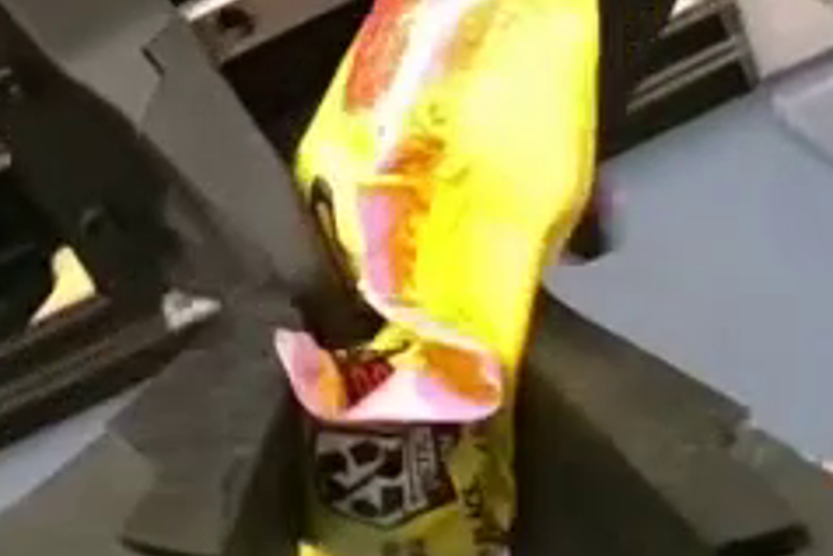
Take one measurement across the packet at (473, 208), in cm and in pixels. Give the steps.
True size ≈ 2.4 cm
Opposite edges: (299, 192), (574, 218)
Size in the image = sqrt((574 - 299)^2 + (218 - 192)^2) = 276 px
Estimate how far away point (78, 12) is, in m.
0.146
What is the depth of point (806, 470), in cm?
6.7
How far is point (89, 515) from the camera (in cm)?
6.3
